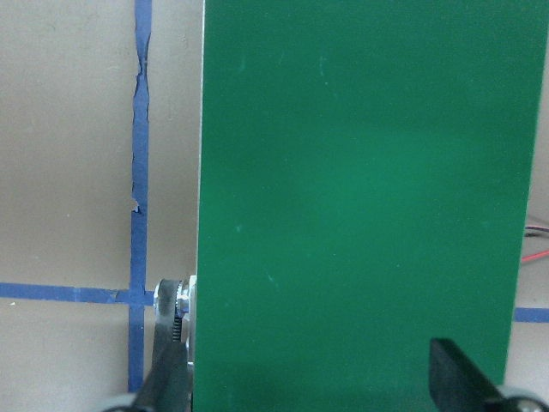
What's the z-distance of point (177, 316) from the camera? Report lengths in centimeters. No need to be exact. Close to 21 centimeters.
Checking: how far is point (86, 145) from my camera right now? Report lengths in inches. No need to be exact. Estimated at 10 inches.
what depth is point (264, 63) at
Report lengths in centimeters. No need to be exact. About 17 centimeters from the camera.
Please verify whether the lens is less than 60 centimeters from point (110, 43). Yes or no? yes
